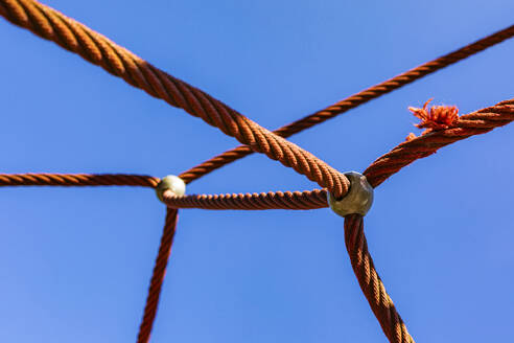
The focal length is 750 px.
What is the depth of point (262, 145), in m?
0.674
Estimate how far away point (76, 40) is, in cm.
57.9
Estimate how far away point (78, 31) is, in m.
0.579
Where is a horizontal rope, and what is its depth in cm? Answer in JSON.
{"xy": [251, 200], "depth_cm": 83.1}
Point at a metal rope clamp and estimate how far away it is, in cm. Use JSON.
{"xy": [353, 197], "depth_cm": 73.4}
